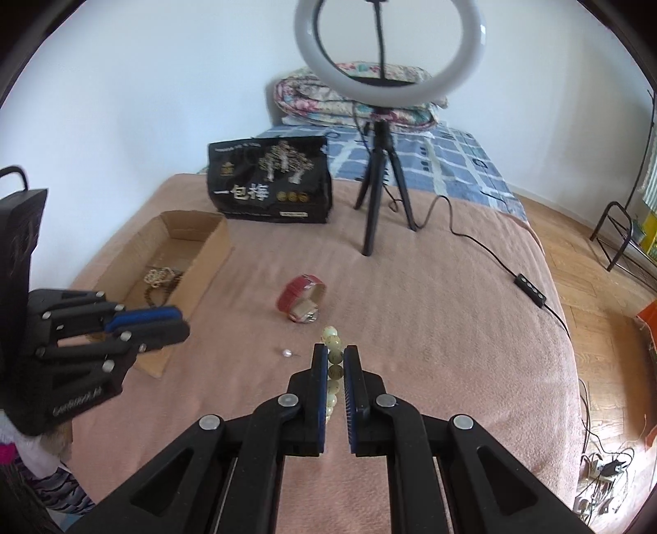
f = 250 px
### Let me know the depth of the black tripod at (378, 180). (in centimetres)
34.4

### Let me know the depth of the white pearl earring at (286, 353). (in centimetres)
27.3

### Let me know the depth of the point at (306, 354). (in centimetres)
27.7

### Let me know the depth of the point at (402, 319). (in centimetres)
30.4

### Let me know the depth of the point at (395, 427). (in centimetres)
6.7

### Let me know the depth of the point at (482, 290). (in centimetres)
33.4

